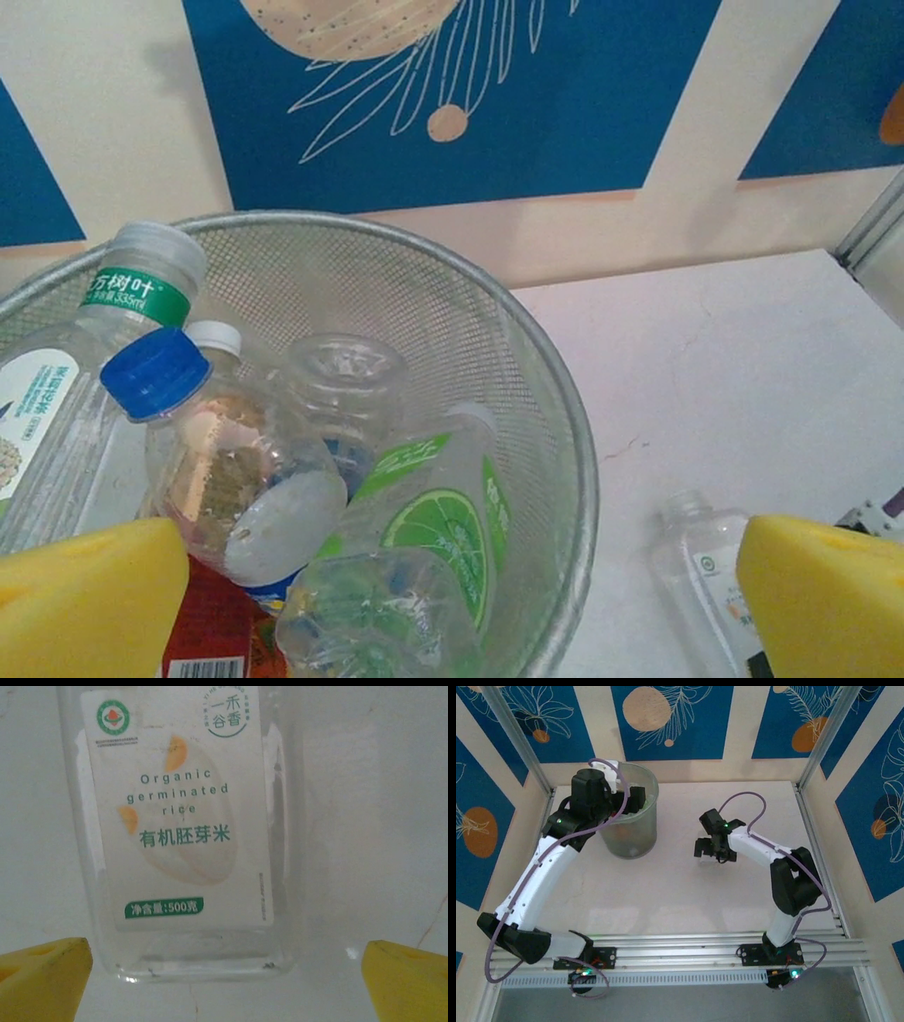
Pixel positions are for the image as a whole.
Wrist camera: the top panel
[request] How big is the depth gap between the point at column 181, row 209 and the point at column 125, row 633 in inches?
[reply] The point at column 181, row 209 is 15.6 inches farther back.
[request] Say the depth of the point at column 788, row 132. Measure in inches.
[reply] Depth: 23.4 inches.
[request] Work out how far the point at column 450, row 551 is from the point at column 57, row 133. Measure in inches.
[reply] 16.5 inches or so.
